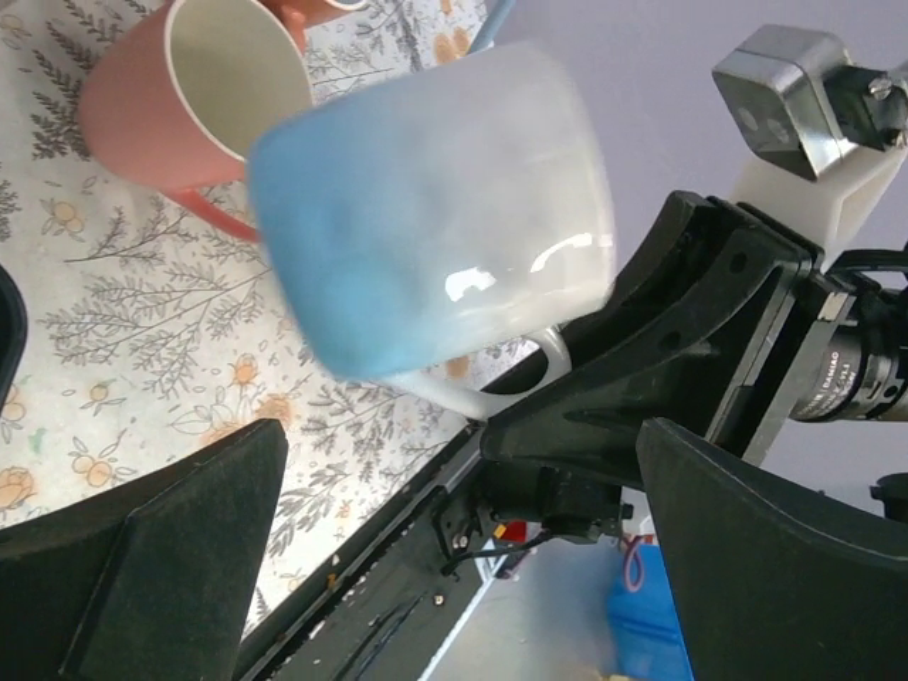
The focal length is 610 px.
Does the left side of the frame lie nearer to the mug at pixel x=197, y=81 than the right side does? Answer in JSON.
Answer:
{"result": "yes"}
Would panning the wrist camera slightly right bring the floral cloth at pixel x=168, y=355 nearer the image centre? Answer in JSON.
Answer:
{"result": "no"}
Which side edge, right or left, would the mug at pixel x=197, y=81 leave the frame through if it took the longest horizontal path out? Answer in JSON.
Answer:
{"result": "right"}
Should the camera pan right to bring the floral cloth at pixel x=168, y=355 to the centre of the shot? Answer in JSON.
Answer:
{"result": "no"}
